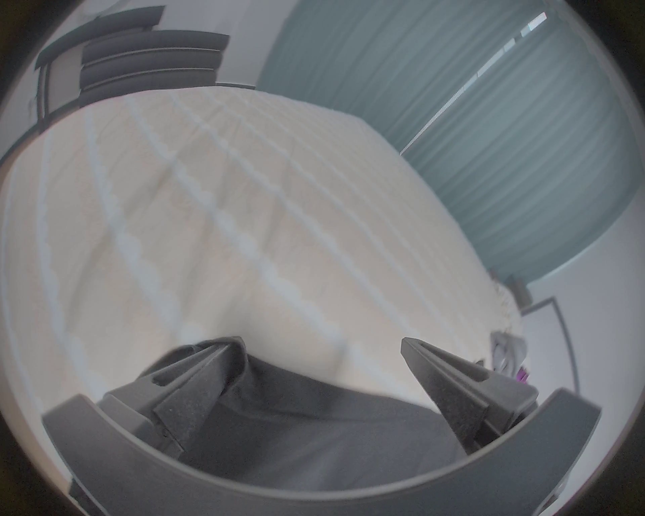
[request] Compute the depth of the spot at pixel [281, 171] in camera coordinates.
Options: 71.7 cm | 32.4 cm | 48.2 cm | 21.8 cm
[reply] 21.8 cm
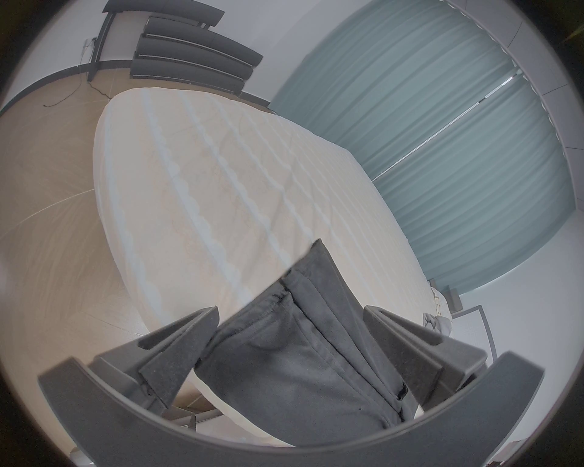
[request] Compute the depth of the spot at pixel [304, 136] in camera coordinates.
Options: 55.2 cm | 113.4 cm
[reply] 55.2 cm
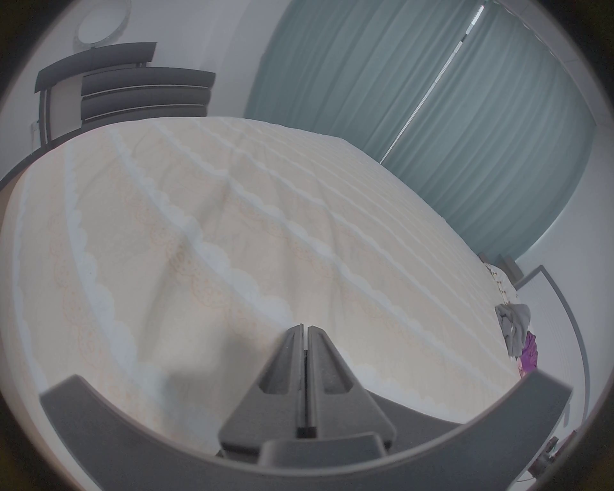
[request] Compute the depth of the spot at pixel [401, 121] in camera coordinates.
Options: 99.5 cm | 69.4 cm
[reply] 99.5 cm
